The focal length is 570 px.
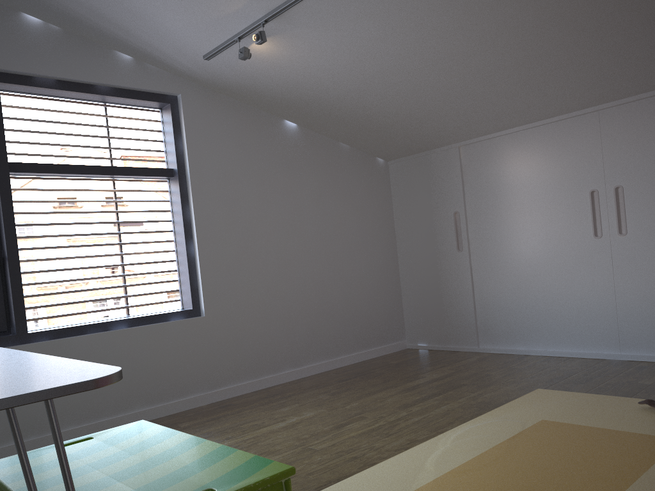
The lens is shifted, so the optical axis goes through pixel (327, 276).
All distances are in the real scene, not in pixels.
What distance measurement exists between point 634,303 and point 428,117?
6.41 feet

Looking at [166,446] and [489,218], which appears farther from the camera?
[489,218]

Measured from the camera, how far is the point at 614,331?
396cm

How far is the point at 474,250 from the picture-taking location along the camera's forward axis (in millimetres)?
4725

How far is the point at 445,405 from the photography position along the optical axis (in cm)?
324

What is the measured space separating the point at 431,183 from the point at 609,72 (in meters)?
1.77

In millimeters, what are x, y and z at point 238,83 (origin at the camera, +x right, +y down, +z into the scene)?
(-616, -1334, 3909)

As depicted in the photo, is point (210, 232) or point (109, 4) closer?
point (109, 4)

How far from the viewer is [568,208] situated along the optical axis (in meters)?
4.12

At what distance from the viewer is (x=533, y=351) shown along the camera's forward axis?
4390 millimetres

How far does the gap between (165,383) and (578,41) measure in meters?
3.20

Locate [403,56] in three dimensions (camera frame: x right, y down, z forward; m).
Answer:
(0.46, -1.33, 3.41)

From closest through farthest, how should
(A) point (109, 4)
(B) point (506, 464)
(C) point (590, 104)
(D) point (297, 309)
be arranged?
(B) point (506, 464), (A) point (109, 4), (C) point (590, 104), (D) point (297, 309)

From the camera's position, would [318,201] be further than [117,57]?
Yes

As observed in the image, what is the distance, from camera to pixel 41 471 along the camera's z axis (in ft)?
4.79

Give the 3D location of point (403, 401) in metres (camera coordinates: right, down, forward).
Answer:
(0.46, 0.75, 3.41)

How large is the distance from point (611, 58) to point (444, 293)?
7.50ft

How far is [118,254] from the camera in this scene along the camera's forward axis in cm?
370

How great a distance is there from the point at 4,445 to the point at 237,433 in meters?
1.25

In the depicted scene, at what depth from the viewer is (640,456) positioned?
2.20 meters

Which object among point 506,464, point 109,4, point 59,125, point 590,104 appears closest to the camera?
point 506,464

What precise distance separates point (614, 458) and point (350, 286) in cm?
289

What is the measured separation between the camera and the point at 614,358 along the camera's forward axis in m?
3.95
